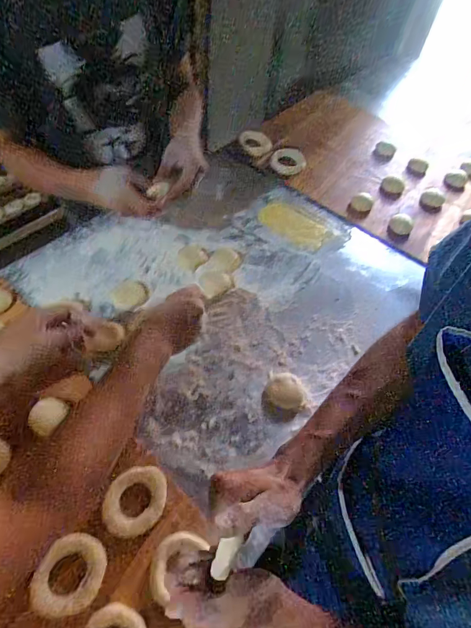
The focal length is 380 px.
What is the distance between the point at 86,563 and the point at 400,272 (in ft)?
2.27

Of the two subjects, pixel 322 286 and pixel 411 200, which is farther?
pixel 411 200

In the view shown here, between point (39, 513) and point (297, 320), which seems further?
point (297, 320)

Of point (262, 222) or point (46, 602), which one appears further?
point (262, 222)

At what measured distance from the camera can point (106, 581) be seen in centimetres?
43.4

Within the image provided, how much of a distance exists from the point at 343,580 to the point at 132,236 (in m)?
0.64

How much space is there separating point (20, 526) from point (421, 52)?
1.75 m

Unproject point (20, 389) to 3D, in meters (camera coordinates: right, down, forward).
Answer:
(-0.312, 0.109, 0.550)

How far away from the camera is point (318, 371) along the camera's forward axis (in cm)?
61.8

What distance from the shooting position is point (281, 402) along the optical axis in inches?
22.83

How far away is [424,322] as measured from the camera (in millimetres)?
429

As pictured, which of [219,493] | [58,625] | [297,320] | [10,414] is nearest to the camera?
[219,493]

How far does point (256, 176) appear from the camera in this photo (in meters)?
0.86

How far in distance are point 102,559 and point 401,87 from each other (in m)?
1.65

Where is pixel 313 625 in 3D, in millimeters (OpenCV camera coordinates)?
(71, 283, 344)

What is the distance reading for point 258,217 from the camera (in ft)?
2.65

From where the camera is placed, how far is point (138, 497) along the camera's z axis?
48.6 centimetres

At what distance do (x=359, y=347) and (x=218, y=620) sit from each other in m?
0.45

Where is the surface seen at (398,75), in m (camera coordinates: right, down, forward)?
(0.582, -0.852, 1.355)

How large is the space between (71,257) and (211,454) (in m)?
0.45

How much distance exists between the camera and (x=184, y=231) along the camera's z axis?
2.533ft

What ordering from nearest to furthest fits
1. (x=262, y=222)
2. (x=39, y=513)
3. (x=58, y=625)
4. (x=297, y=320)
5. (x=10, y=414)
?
(x=58, y=625), (x=39, y=513), (x=10, y=414), (x=297, y=320), (x=262, y=222)

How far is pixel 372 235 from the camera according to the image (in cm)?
81.4
